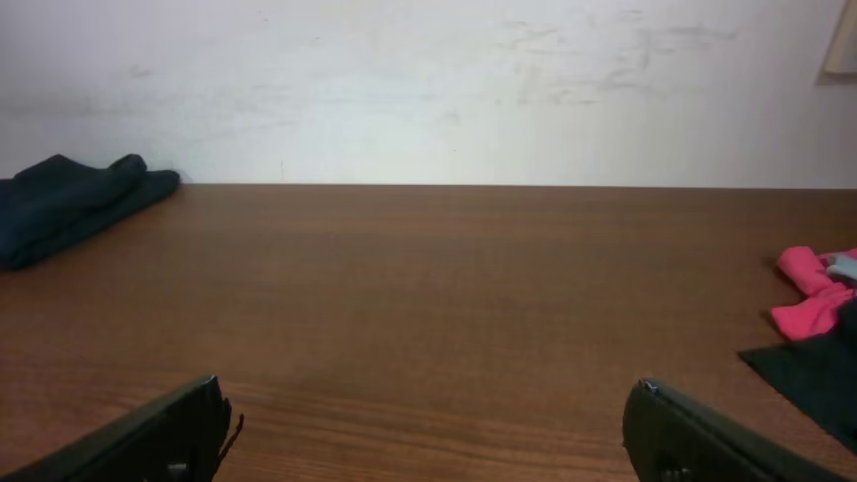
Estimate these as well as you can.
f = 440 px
In the left-right direction, the red garment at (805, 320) is displaced from the claw by 28.7 cm to the right.
Moving straight along its axis, the tool tip reaches the level of the red garment after 20.2 cm.
